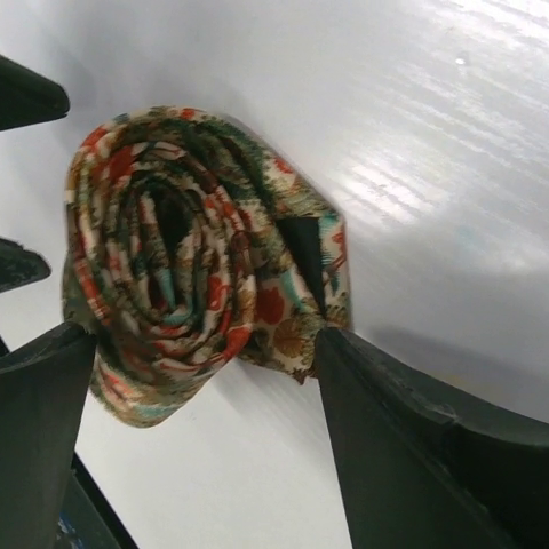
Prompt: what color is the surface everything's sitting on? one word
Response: White

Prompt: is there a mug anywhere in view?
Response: No, no mug in view.

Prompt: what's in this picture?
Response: A rolled-up strip of floral patterned fabric lies on a shiny white surface, with dark gripper parts around the edges.

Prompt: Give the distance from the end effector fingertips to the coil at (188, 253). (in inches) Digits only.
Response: 1.2

